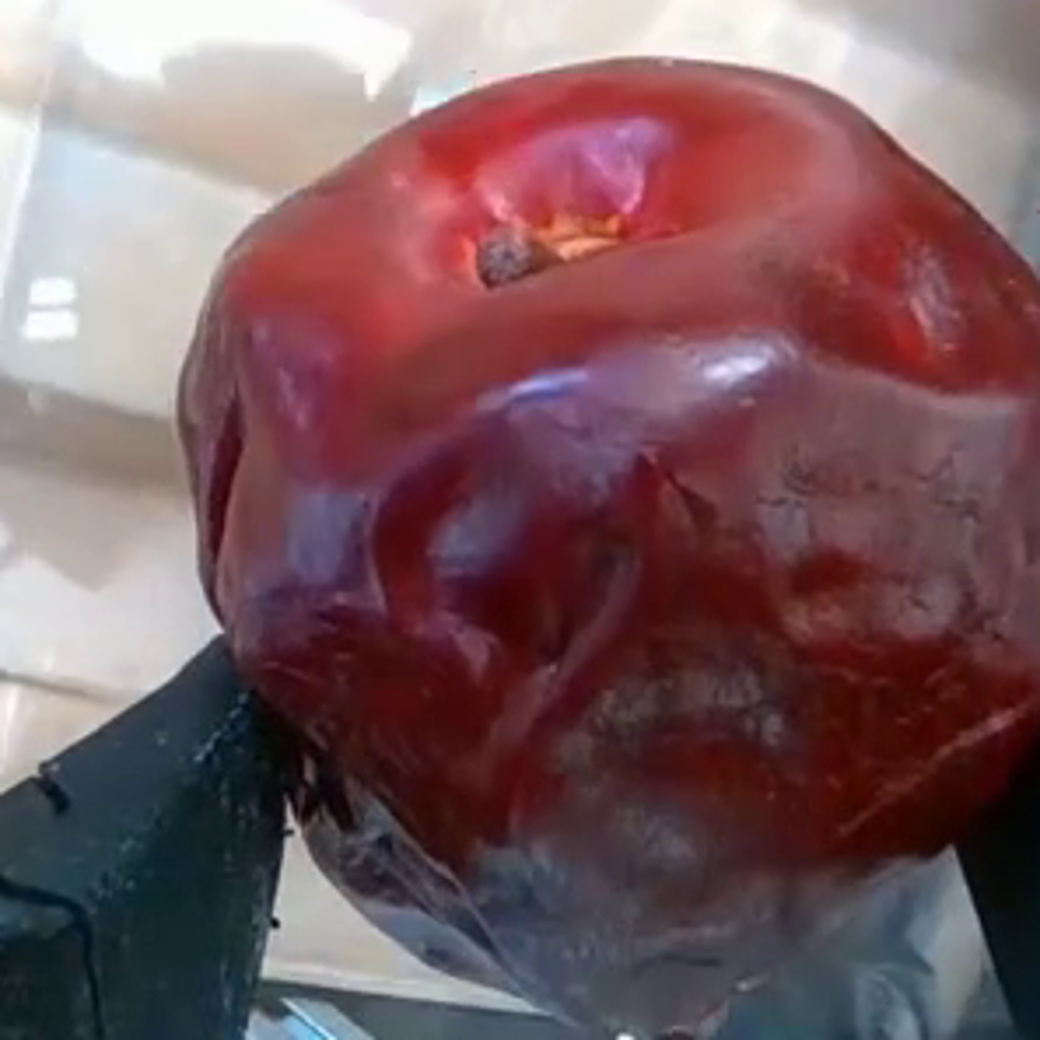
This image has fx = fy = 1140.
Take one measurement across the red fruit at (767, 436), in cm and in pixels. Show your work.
Actual span ≈ 6.0 cm
Opposite edges: (299, 733), (1030, 270)
Span in pixels = √((1030 - 299)² + (733 - 270)²) = 865 px
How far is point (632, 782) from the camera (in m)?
0.071
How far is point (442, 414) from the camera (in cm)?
6.5
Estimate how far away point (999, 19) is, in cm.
18.4
